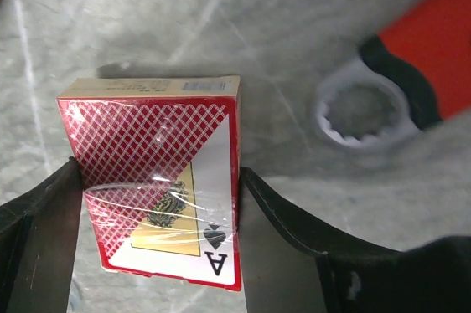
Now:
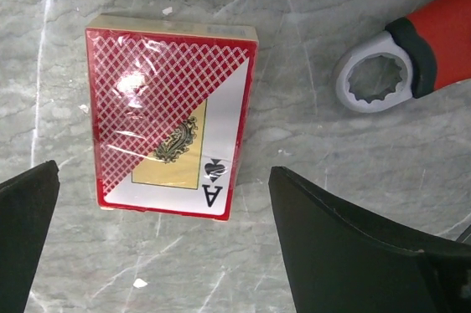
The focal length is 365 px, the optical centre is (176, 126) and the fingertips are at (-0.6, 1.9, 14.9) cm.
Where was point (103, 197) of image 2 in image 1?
[107, 260]
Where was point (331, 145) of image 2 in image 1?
[342, 189]
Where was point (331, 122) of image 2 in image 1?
[333, 163]
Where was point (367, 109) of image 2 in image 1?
[359, 148]
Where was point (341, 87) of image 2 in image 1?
[319, 125]
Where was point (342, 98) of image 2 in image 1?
[325, 137]
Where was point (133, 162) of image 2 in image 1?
[129, 227]
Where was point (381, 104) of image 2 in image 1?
[378, 140]
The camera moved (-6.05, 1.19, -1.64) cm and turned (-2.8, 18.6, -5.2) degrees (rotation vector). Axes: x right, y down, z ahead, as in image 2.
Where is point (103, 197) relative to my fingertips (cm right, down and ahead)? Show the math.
Match in image 1: (107, 260)
Lens distortion: small
Without the rotation = (107, 260) rotated by (2.8, -18.6, 5.2) degrees = (-39, 243)
Parallax in x = -39 − 103 = -142 px
Pixels from centre = -39 − 176 = -215 px
Depth = (focal length × move right − pixels from centre × move ahead) / parallax = (365 × (-6.05) − (-215) × (-1.64)) / (-142) = (-2208.25 − 352.6) / (-142) = -2560.85 / (-142) = 18.0 cm
Right of the camera = (x − centre x) × depth / focal length = (103 − 176) × 18.0 / 365 = -3.6 cm
Down from the camera = (y − centre y) × depth / focal length = (197 − 126) × 18.0 / 365 = 3.5 cm
From the fingertips = (right, down, depth) − fingertips = (-3.6, 3.5, 18.0) − (-0.6, 1.9, 14.9) = (-3.0, 1.6, 3.1) cm
Would the fingertips close on that exact spot? no
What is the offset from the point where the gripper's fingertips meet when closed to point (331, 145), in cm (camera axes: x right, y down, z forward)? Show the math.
Match in image 1: (342, 189)
Lens distortion: small
Without the rotation = (342, 189) rotated by (2.8, -18.6, 5.2) degrees = (208, 175)
Parallax in x = 208 − 331 = -123 px
Pixels from centre = 208 − 176 = 32 px
Depth = (focal length × move right − pixels from centre × move ahead) / parallax = (365 × (-6.05) − 32 × (-1.64)) / (-123) = (-2208.25 − (-52.48)) / (-123) = -2155.77 / (-123) = 17.5 cm
Right of the camera = (x − centre x) × depth / focal length = (331 − 176) × 17.5 / 365 = 7.4 cm
Down from the camera = (y − centre y) × depth / focal length = (145 − 126) × 17.5 / 365 = 0.9 cm
From the fingertips = (right, down, depth) − fingertips = (7.4, 0.9, 17.5) − (-0.6, 1.9, 14.9) = (8.0, -1.0, 2.6) cm
Would the fingertips close on that exact spot? no
